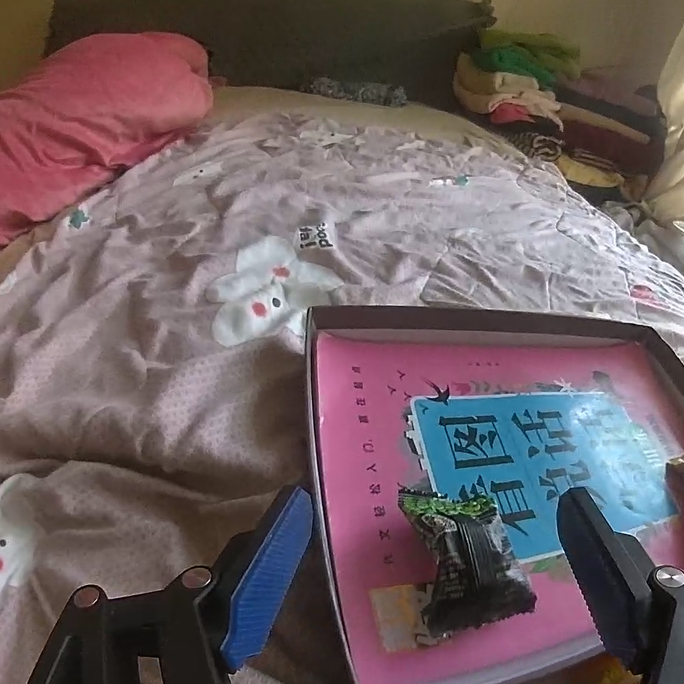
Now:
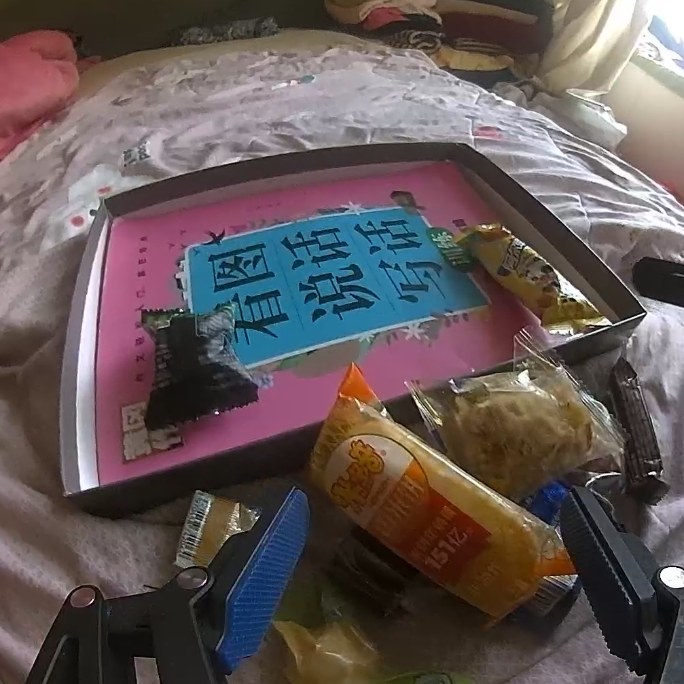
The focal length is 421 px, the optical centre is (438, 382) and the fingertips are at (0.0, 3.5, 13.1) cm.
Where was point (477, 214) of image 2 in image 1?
[662, 409]
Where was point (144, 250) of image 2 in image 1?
[360, 386]
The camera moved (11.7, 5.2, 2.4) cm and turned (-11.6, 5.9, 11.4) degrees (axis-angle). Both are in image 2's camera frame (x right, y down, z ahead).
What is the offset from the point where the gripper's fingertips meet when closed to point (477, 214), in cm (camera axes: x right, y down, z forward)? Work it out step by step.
In image 1: (662, 409)
Lens distortion: too large to triangulate
Depth ≈ 29.9 cm
Right of the camera ≈ 2.9 cm
Down from the camera ≈ -12.6 cm
From the fingertips = (right, down, depth) - fingertips = (2.9, -12.6, 29.9) - (0.0, 3.5, 13.1) = (2.9, -16.1, 16.8) cm
Between the fingers? no
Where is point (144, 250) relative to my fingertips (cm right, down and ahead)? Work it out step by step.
In image 1: (360, 386)
Lens distortion: too large to triangulate
Depth ≈ 21.6 cm
Right of the camera ≈ -19.3 cm
Down from the camera ≈ -8.7 cm
From the fingertips = (right, down, depth) - fingertips = (-19.3, -8.7, 21.6) - (0.0, 3.5, 13.1) = (-19.3, -12.2, 8.5) cm
Between the fingers? no
